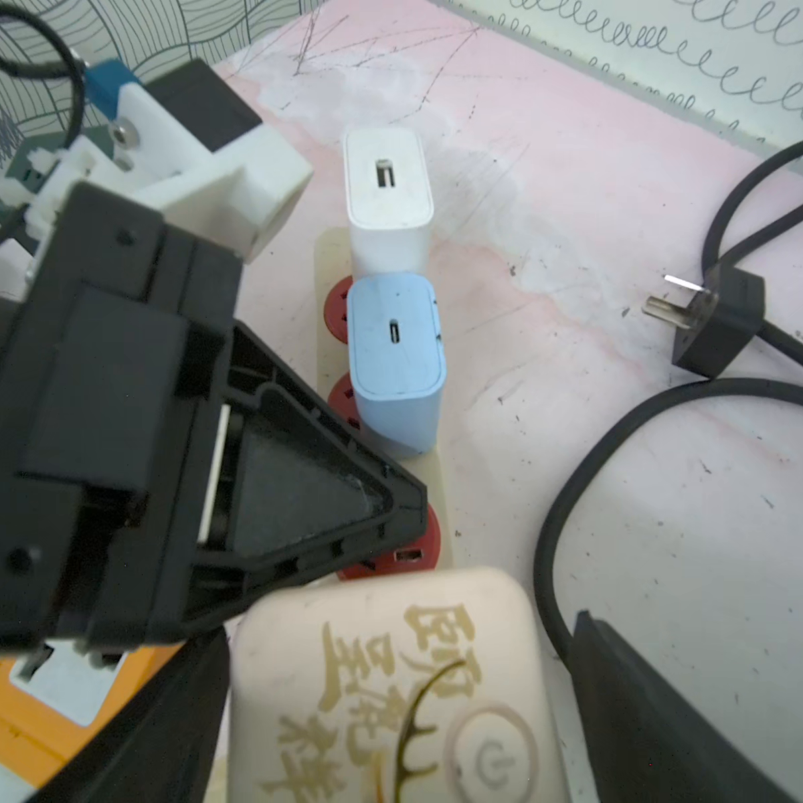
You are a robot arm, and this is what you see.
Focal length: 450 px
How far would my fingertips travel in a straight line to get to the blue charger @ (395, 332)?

9.2 cm

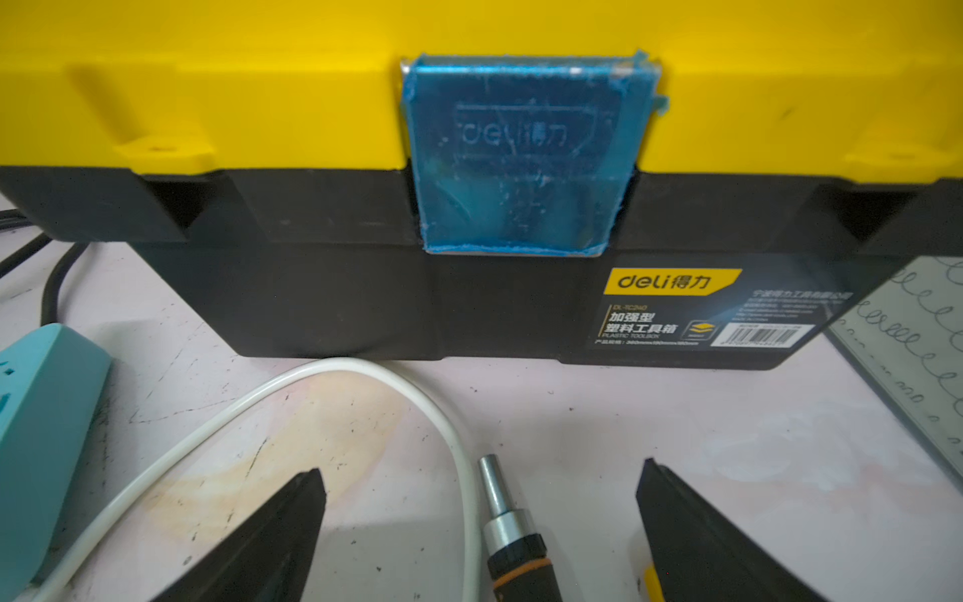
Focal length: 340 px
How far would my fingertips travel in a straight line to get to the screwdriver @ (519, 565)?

6.2 cm

